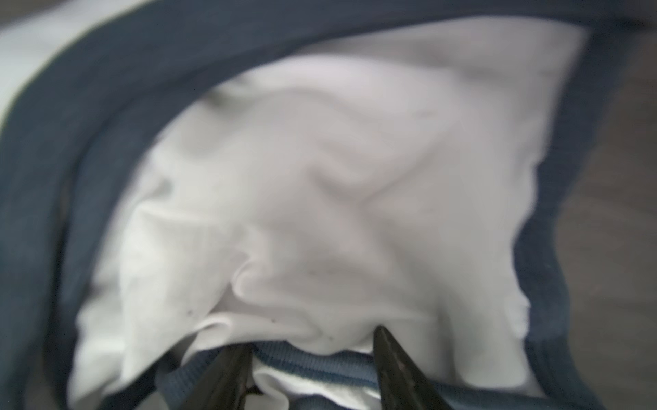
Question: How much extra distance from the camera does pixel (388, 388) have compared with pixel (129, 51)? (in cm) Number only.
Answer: 2.1

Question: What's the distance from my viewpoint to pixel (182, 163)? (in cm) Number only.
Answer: 6.4

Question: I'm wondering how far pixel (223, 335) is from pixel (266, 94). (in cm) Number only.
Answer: 7.7

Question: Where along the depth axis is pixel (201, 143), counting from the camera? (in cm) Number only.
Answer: 6.4

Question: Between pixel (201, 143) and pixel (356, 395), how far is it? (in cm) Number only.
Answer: 9.8

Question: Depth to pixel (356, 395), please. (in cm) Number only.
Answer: 8.6

